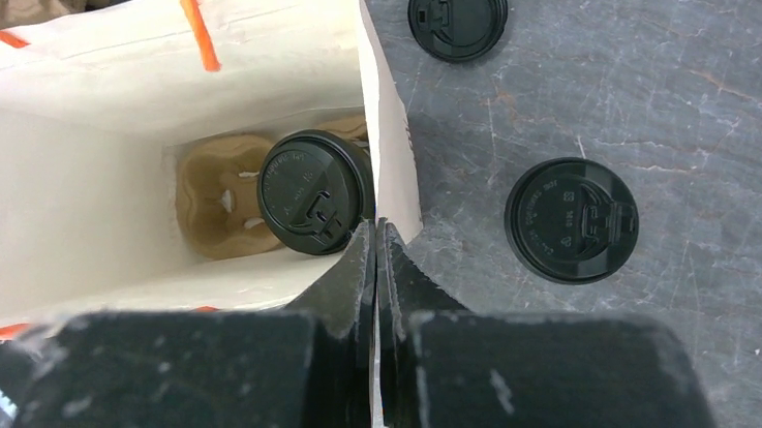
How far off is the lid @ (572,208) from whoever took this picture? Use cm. 30.5 centimetres
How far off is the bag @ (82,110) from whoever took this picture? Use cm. 25.6 centimetres
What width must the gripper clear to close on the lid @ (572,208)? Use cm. 8.6 centimetres
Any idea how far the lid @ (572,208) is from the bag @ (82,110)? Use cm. 31.3 centimetres
